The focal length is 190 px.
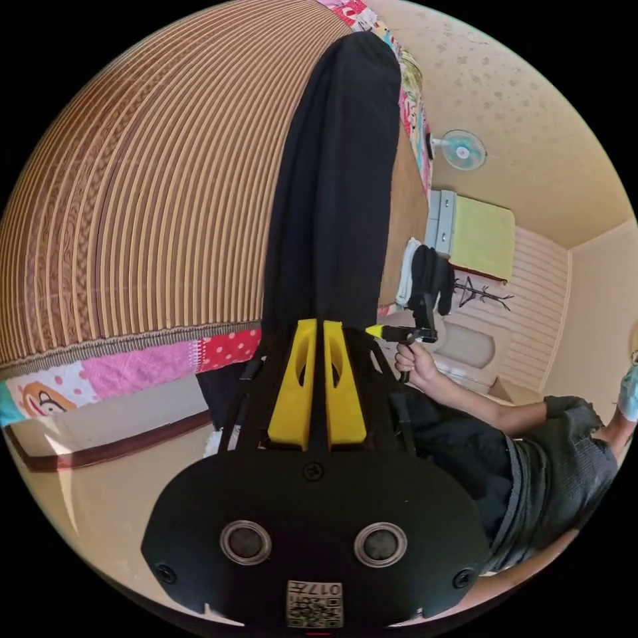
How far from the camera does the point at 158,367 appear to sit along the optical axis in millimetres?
178

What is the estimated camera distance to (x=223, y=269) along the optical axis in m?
0.217

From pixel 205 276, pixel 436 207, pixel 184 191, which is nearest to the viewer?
pixel 184 191

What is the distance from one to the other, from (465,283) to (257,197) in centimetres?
321.7

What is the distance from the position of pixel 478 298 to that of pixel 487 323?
0.459 meters

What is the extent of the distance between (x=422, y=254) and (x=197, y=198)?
1032mm

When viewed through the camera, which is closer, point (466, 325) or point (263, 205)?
point (263, 205)

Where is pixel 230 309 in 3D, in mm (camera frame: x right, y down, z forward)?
(-130, -22, 245)

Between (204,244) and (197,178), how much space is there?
0.269 feet

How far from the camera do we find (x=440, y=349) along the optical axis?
293.5 centimetres

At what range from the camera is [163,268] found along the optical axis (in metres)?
0.154

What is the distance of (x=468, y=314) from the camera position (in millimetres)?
2521

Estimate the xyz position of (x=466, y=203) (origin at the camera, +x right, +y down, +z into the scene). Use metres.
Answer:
(1.918, -1.621, 1.734)

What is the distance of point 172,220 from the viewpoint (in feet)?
0.466

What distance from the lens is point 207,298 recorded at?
210 mm

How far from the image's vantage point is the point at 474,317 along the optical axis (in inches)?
97.46

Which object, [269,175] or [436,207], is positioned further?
[436,207]

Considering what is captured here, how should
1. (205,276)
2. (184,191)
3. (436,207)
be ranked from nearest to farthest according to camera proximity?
(184,191)
(205,276)
(436,207)

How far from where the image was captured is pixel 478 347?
2.492 meters

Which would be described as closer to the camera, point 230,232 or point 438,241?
point 230,232

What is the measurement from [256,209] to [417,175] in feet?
3.360

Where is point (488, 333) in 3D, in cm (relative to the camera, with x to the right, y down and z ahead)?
(269.4, 13.0, 235.8)

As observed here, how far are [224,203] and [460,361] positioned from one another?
12.022 feet
